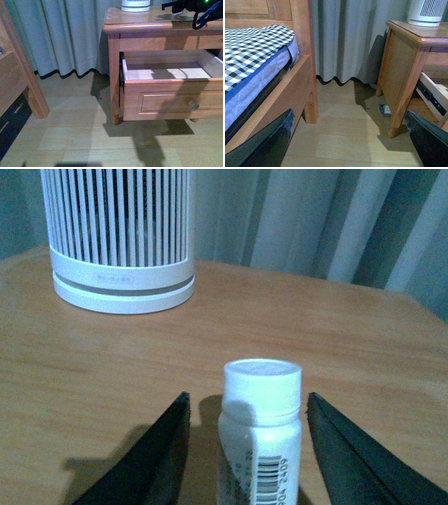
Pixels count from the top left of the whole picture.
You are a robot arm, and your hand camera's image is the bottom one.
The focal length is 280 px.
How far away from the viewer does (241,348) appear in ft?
0.68

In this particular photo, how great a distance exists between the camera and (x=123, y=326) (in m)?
0.21

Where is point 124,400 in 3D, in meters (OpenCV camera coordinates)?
(-0.053, 0.034, 0.148)

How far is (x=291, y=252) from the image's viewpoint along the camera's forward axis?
0.49 meters

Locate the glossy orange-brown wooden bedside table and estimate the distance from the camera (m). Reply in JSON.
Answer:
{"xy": [350, 343], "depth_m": 0.239}

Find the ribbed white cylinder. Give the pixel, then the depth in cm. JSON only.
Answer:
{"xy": [117, 237], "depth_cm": 20.4}

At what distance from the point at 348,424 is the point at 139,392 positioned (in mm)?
111

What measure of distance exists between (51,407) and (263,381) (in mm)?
114

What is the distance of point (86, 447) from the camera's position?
0.400ft

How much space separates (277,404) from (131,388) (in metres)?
0.10

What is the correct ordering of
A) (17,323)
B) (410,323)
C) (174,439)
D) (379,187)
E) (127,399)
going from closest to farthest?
1. (174,439)
2. (127,399)
3. (17,323)
4. (410,323)
5. (379,187)

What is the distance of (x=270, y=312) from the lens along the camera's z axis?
27.0 centimetres

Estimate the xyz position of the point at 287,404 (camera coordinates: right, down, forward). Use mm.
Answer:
(19, 20, 82)

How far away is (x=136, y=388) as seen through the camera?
0.16m

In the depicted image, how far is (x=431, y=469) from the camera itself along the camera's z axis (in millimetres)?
139

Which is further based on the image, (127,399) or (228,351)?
(228,351)

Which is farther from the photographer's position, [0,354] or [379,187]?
[379,187]

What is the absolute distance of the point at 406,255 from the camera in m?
0.41

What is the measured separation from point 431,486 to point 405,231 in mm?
452
